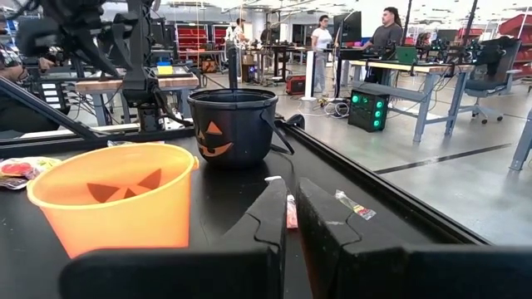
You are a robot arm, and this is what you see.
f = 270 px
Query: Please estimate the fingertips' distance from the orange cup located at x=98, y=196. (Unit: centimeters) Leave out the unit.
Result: 29.8
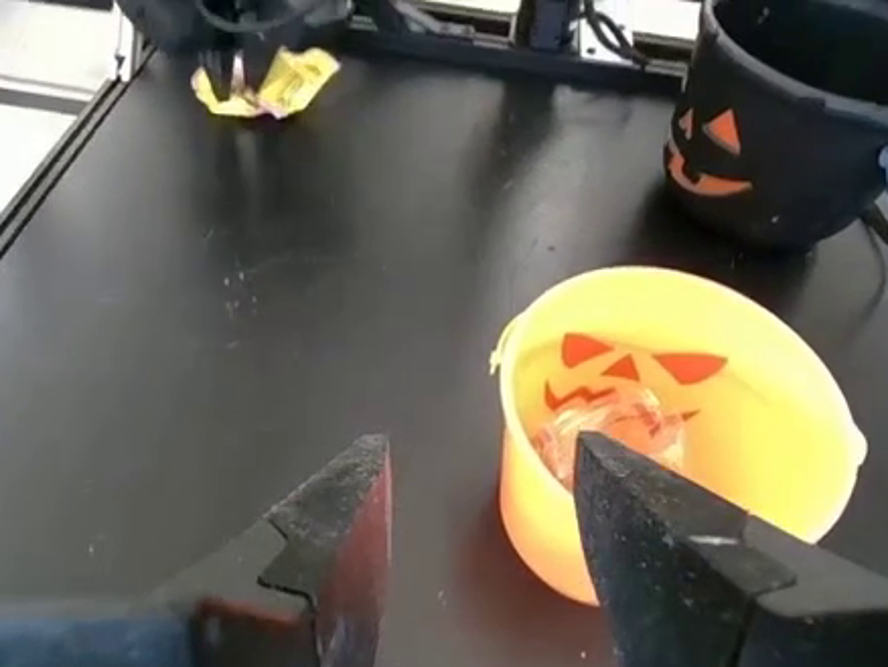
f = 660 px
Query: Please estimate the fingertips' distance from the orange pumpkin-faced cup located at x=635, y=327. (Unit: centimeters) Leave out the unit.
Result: 25.1
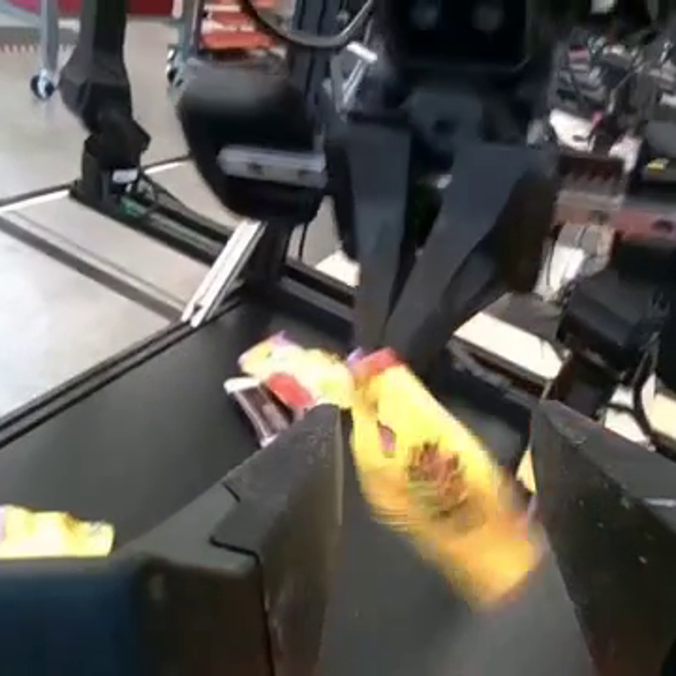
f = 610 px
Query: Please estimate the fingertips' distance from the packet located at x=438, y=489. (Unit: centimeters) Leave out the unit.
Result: 3.5
